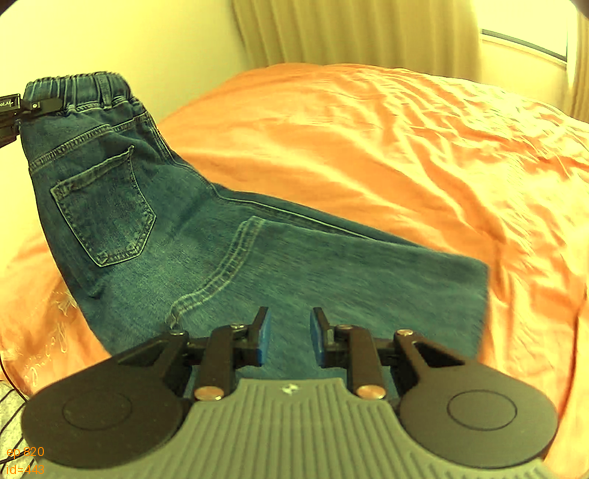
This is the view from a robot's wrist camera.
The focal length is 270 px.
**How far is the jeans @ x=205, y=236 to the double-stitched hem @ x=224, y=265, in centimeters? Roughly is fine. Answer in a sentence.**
I'd say 6 centimetres.

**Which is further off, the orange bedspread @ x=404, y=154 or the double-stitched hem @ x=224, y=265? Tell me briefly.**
Farther: the orange bedspread

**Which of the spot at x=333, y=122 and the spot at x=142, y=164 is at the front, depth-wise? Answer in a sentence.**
The spot at x=142, y=164 is nearer the lens.

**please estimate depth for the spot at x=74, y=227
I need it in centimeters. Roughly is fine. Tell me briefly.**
Depth: 26 centimetres.

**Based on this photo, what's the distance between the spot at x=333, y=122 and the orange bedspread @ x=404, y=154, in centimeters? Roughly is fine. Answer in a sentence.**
It's about 18 centimetres.

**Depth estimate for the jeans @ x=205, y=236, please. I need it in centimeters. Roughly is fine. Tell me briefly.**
About 34 centimetres from the camera.

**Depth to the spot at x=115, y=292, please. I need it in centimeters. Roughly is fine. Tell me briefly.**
27 centimetres from the camera.

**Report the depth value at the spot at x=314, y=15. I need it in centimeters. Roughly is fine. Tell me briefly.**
Somewhere near 109 centimetres.

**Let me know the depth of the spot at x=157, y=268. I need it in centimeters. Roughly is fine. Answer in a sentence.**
The spot at x=157, y=268 sits about 30 centimetres away.

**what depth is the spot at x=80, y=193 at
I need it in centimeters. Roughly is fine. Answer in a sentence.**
The camera is 27 centimetres from the spot at x=80, y=193.

